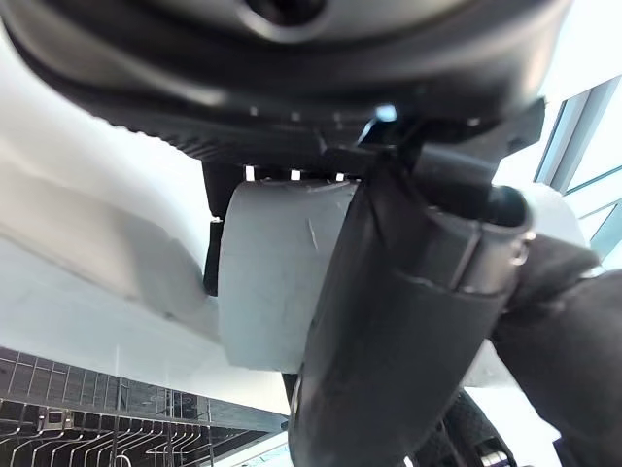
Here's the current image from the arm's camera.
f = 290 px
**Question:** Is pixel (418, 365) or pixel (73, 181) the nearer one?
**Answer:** Pixel (418, 365).

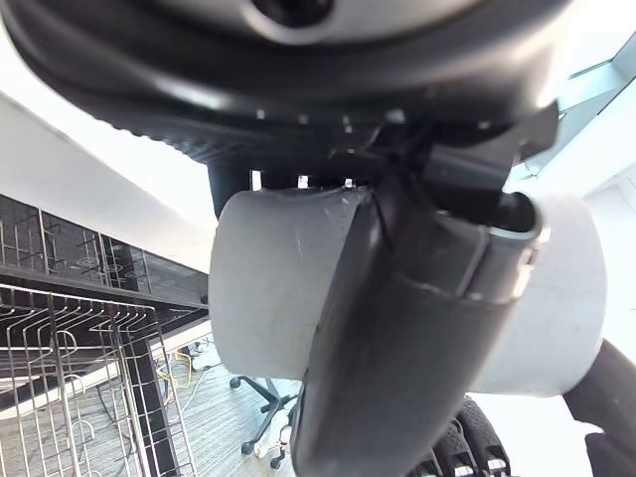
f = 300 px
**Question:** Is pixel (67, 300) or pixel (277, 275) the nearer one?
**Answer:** Pixel (277, 275).

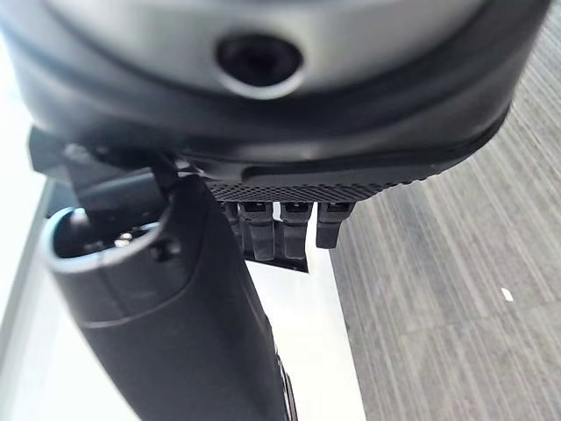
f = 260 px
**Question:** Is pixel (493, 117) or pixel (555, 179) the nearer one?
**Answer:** Pixel (493, 117).

